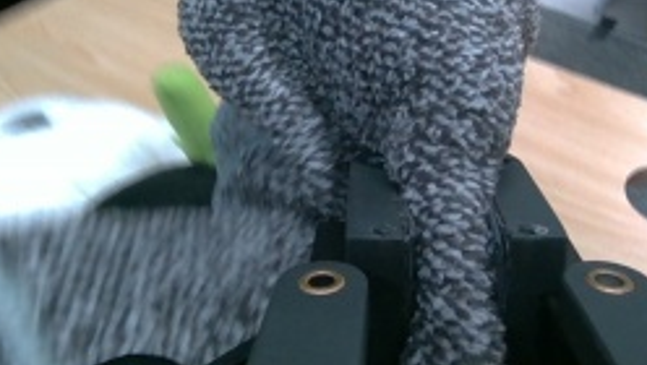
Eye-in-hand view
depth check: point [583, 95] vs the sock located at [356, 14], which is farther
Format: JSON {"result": "point [583, 95]"}
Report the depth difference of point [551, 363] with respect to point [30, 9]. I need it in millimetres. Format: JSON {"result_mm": -468}
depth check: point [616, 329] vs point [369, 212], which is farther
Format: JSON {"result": "point [369, 212]"}
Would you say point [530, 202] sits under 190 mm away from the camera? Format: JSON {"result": true}
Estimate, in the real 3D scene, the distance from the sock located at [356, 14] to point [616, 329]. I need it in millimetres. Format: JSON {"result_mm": 57}
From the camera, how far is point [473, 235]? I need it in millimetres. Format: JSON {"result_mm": 78}
